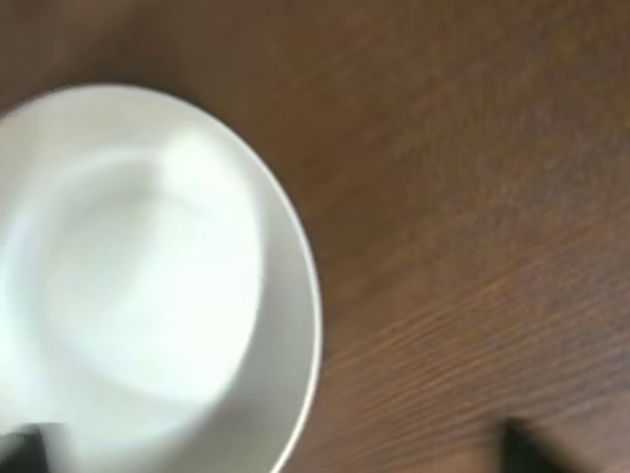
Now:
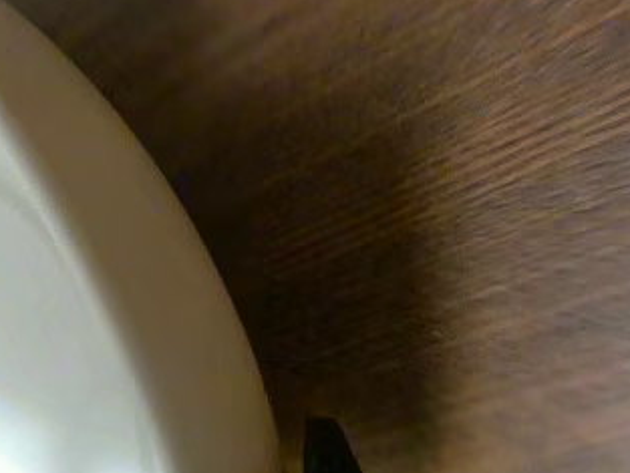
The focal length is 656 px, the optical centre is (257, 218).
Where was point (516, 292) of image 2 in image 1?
[364, 220]
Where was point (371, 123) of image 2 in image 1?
[312, 170]
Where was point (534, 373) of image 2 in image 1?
[373, 246]
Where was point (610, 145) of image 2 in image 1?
[385, 169]
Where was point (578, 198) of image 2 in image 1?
[378, 186]
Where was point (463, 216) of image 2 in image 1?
[344, 197]
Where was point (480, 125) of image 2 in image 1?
[346, 167]
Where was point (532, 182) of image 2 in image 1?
[364, 183]
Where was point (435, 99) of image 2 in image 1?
[332, 160]
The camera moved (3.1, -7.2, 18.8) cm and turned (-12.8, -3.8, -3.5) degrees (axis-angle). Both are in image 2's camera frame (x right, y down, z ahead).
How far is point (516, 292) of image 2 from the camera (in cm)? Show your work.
In image 1: (364, 220)
Lens distortion: small
Without the rotation = (364, 220) rotated by (12.8, 3.8, 3.5) degrees = (417, 78)
Shift in y = 78 - 292 = -214 px
Pixels from centre = 78 - 218 = -140 px
Depth = (focal length * move down - pixels from centre * move ahead) / shift = (656 * (-7.2) - (-140) * 18.8) / (-214) = (-4723.2 - (-2632)) / (-214) = -2091.2 / (-214) = 9.8 cm
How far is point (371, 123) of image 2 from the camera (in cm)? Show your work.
In image 1: (312, 170)
Lens distortion: small
Without the rotation = (312, 170) rotated by (12.8, 3.8, 3.5) degrees = (367, 22)
Shift in y = 22 - 123 = -101 px
Pixels from centre = 22 - 218 = -196 px
Depth = (focal length * move down - pixels from centre * move ahead) / shift = (656 * (-7.2) - (-196) * 18.8) / (-101) = (-4723.2 - (-3684.8)) / (-101) = -1038.4 / (-101) = 10.3 cm
